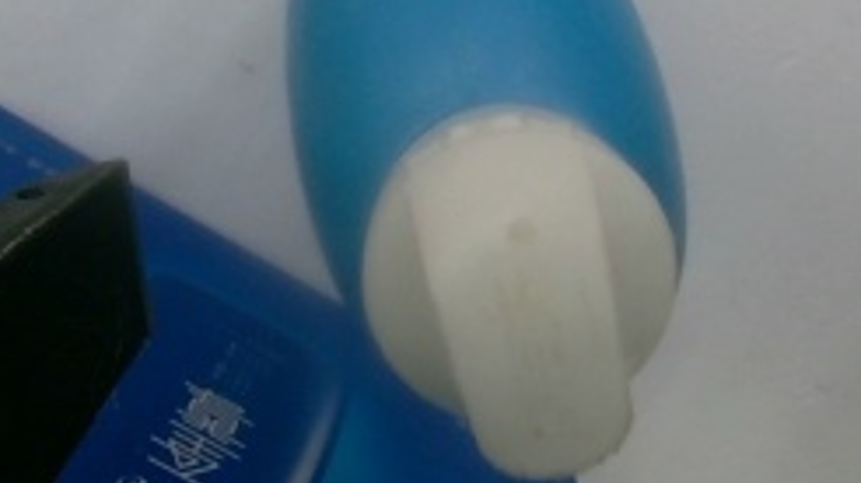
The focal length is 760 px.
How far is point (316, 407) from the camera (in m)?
0.212
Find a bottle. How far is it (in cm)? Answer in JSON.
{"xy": [484, 117], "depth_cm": 8.2}
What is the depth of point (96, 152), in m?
0.266
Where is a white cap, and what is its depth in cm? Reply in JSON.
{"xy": [519, 260], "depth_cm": 7.0}
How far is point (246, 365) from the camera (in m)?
0.210
